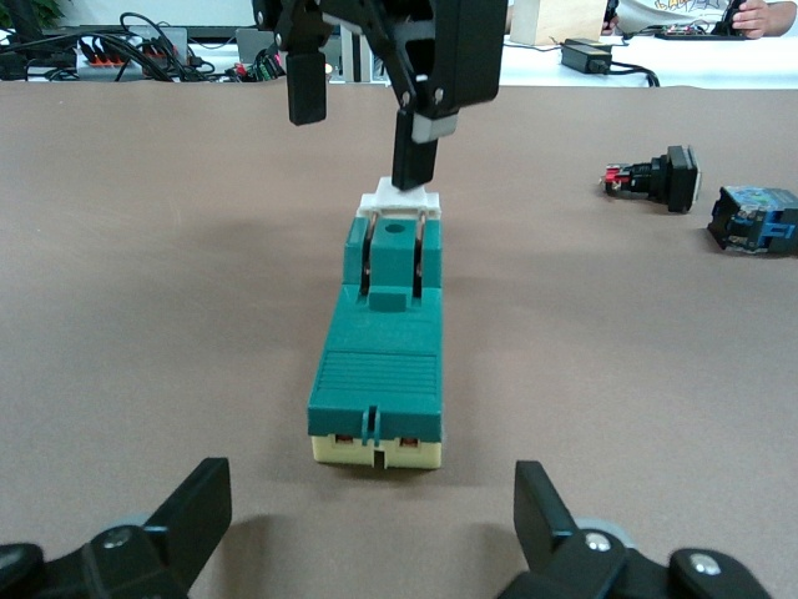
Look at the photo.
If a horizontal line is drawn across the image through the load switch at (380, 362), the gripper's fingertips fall below it.
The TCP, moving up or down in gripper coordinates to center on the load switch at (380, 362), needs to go 4.2 centimeters up.
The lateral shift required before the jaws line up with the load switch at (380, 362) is 0.3 centimeters right.
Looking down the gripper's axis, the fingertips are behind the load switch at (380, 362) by 0.8 centimeters.
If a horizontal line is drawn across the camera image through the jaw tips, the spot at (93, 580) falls below it.
